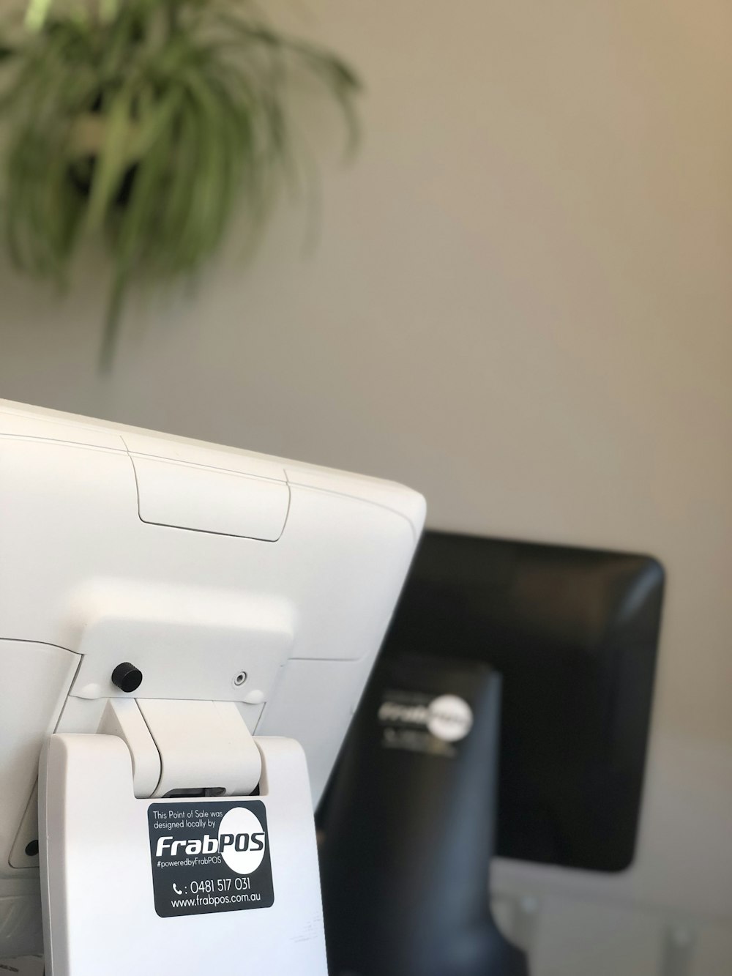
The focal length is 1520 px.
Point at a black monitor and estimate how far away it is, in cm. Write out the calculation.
Location: (550, 680)
Edges: (498, 539), (618, 870)
Size in pixels = √((618 − 498)² + (870 − 539)²) = 352 px
Actual size ≈ 26.6 cm
Distance = focal length × actual size ÷ size in pixels = 1520 × 26.6 ÷ 352 = 114.9 cm
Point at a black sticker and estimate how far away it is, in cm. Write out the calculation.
Location: (210, 857)
Edges: (151, 846), (271, 868)
Size in pixels = √((271 − 151)² + (868 − 846)²) = 122 px
Actual size ≈ 6.2 cm
Distance = focal length × actual size ÷ size in pixels = 1520 × 6.2 ÷ 122 = 77.2 cm
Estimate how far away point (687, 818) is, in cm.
148.8
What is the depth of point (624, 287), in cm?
155.1
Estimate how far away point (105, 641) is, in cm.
76.2
